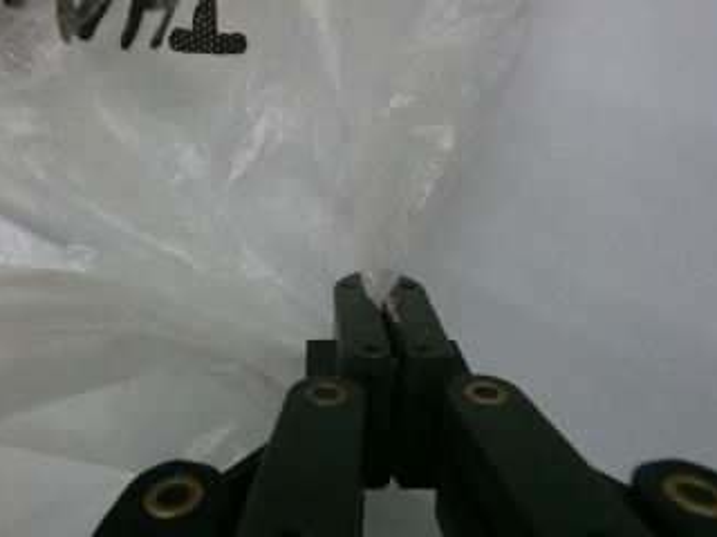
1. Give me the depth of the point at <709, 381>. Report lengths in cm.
11.5 cm
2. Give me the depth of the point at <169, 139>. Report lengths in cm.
14.6 cm
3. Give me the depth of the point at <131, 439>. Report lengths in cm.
10.2 cm
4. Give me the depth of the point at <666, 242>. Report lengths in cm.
12.9 cm
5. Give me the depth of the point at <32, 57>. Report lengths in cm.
15.9 cm
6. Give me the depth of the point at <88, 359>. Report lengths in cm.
11.1 cm
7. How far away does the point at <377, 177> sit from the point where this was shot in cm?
13.2 cm
